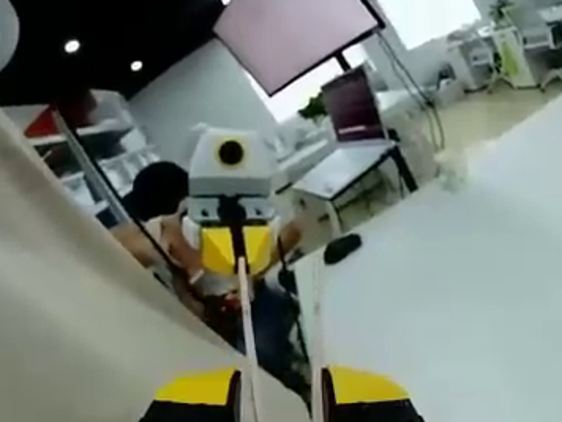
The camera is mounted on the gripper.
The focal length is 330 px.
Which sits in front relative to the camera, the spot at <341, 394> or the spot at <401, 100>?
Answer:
The closer one is the spot at <341, 394>.
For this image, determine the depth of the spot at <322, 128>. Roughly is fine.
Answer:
Looks like 2.5 meters.
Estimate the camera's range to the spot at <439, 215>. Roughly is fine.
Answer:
Estimated at 0.7 meters.
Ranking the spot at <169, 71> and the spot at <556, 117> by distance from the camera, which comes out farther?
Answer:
That would be the spot at <169, 71>.
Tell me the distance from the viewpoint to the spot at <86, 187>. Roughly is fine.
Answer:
Somewhere near 1.9 meters.
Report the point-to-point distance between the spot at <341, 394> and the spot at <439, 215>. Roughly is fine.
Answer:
roughly 0.7 meters
